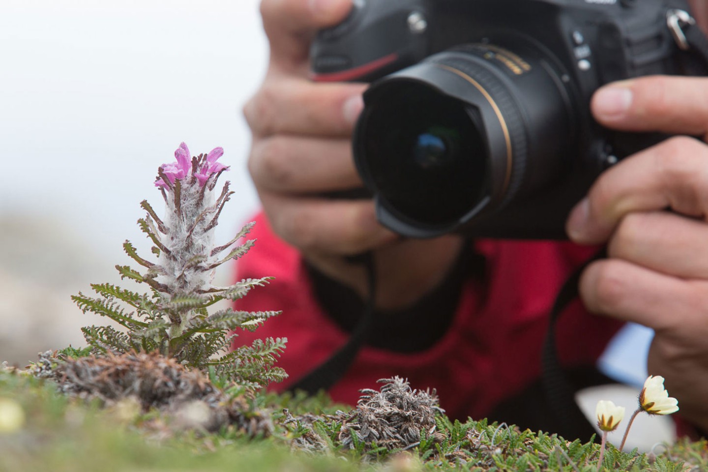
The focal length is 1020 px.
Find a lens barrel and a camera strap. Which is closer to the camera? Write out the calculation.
Lens barrel: pixel (461, 136), depth ≈ 36.6 cm
Camera strap: pixel (552, 363), depth ≈ 41.8 cm
Depths: 36.6 < 41.8
Answer: lens barrel
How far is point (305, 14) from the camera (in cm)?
44.3
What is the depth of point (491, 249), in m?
0.611
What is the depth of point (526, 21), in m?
0.406
